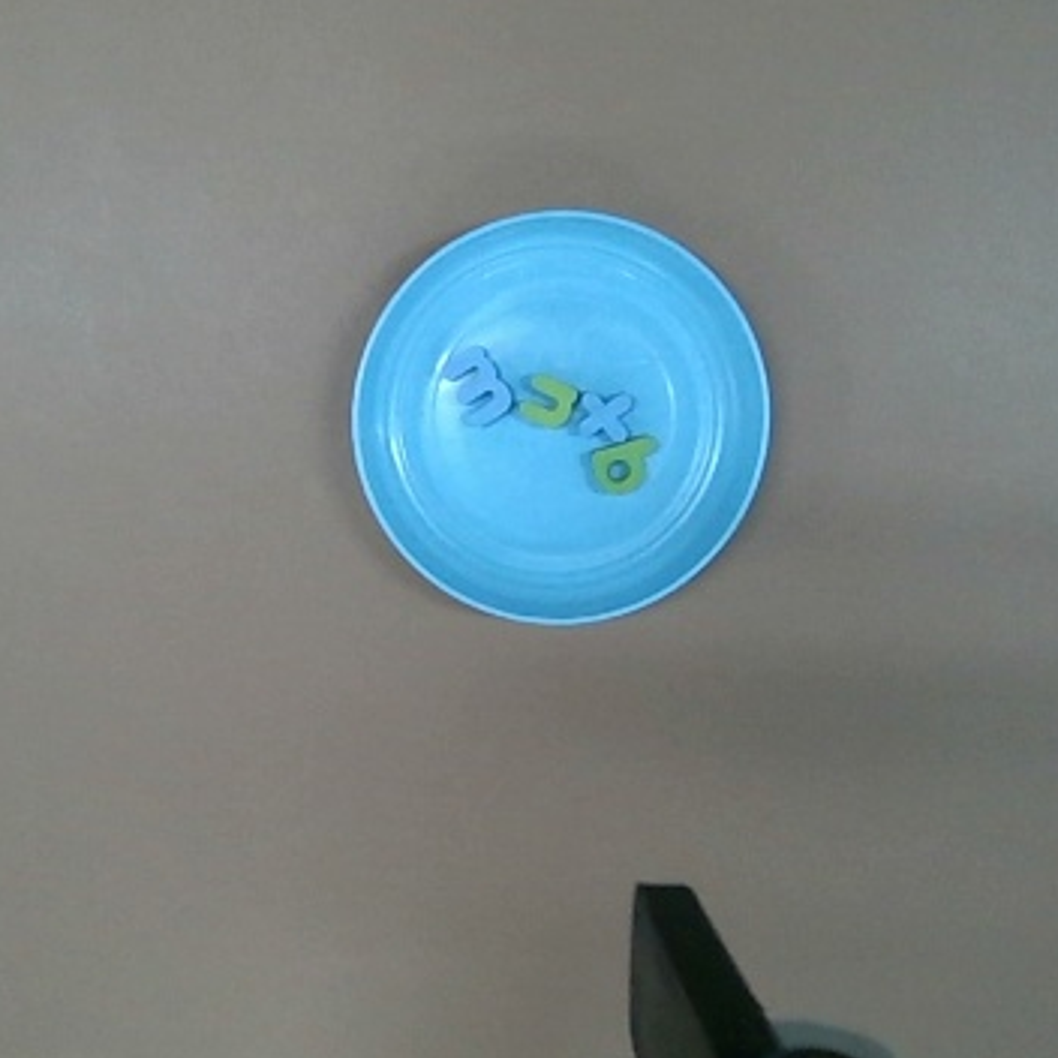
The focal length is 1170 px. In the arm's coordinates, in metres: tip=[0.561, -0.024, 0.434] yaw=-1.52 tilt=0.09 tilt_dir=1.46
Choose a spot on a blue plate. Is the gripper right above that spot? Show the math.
Blue plate: pixel (563, 566)
Spot straight below the gripper: (416, 565)
Offset right in the image ~ 0.075 m
Offset up in the image ~ -0.001 m
Image right, in the arm's axes = (cos(yaw), sin(yaw)) = (cos(-1.52), sin(-1.52)) = (0.051, -0.999)
Image up, in the arm's axes = (-sin(yaw), cos(yaw)) = (0.999, 0.051)
Move = offset right * image right + offset up * image up = 0.075 * (0.051, -0.999) + (-0.001) * (0.999, 0.051) = (0.003, -0.075) m
Goal = tip + move = (0.561, -0.024) + (0.003, -0.075) = (0.564, -0.099) m
Length of the move = sqrt(0.003**2 + (-0.075)**2) = 0.075 m
Lined up (within 0.02 m)? 0.075 >= 0.02, so no
